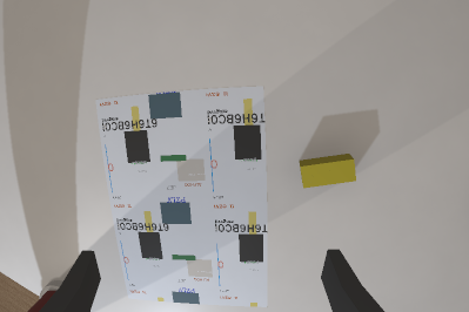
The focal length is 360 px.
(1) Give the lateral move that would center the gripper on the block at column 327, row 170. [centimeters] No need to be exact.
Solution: It's 13 cm to the right.
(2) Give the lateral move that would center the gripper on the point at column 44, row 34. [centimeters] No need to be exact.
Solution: It's 22 cm to the left.
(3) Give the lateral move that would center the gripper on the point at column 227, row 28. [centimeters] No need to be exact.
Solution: It's 2 cm to the right.
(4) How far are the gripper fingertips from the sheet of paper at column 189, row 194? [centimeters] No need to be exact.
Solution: 35 cm in a straight line.
